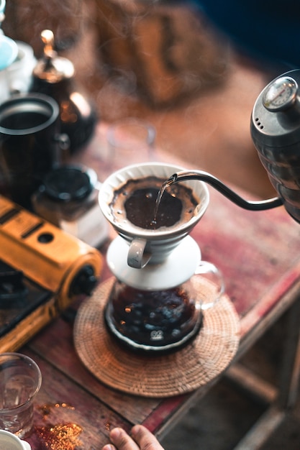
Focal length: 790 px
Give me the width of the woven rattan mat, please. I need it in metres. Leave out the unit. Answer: 0.182
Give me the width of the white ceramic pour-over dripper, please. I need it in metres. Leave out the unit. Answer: 0.106
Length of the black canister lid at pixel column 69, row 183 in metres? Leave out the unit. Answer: 0.072
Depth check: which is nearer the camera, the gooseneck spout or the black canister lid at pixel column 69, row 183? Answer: gooseneck spout
